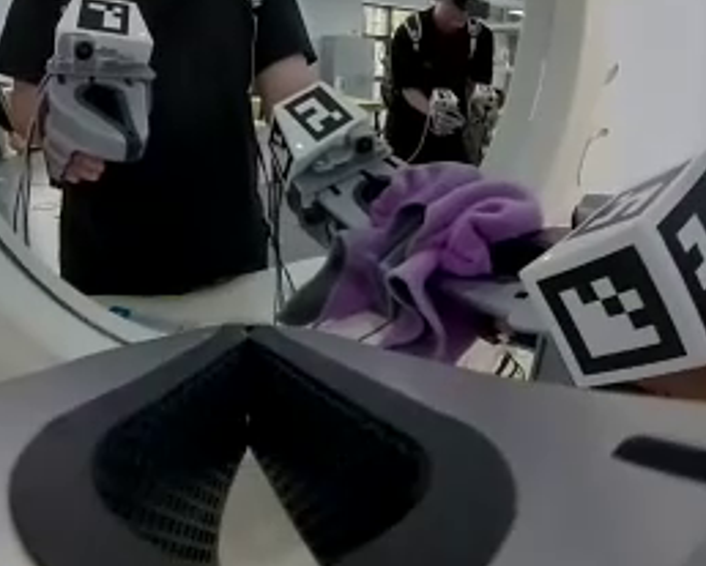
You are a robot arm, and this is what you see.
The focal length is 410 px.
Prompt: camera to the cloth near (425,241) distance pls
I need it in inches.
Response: 11.7 inches

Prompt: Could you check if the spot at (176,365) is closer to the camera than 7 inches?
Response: yes

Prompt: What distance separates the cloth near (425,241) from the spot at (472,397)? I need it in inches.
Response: 8.6 inches

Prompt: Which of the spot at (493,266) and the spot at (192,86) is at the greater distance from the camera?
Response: the spot at (192,86)

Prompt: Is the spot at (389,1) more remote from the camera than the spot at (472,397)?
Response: yes

